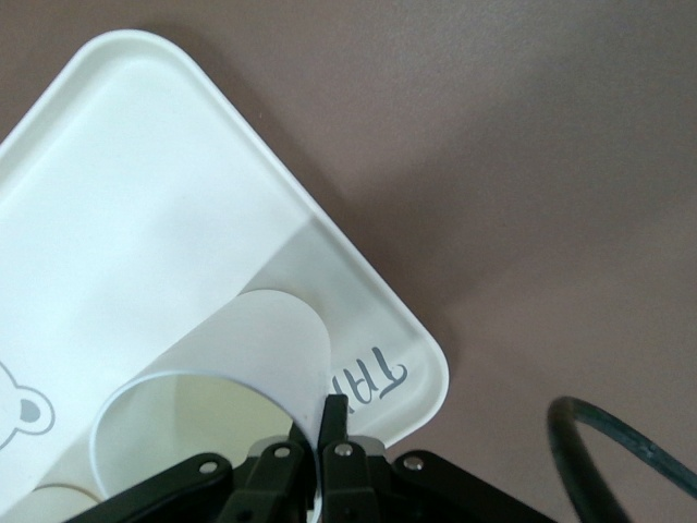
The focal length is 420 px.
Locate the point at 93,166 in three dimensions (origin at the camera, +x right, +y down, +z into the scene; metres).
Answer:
(-0.115, -0.043, 0.186)

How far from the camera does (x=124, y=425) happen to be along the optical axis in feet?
0.447

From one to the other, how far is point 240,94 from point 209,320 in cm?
9.6

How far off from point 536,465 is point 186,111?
0.247 meters

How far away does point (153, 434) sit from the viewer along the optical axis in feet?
0.484

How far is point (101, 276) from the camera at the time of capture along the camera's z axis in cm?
20.2

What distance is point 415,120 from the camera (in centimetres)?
17.9

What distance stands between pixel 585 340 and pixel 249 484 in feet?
0.569

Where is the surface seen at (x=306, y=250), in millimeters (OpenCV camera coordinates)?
(-20, -6, 193)

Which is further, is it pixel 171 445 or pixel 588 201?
pixel 588 201

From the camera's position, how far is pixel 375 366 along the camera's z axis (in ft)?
0.682

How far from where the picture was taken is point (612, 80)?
0.170m

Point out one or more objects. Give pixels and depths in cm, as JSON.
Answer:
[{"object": "tray", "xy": [142, 195], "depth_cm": 18.9}, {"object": "cup", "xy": [218, 360], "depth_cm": 12.4}]

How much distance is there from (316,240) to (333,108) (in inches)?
2.26

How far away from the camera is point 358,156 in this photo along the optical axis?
7.25 inches

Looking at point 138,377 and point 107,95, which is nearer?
point 138,377

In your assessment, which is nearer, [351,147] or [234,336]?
[234,336]

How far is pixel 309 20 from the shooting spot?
0.170 metres
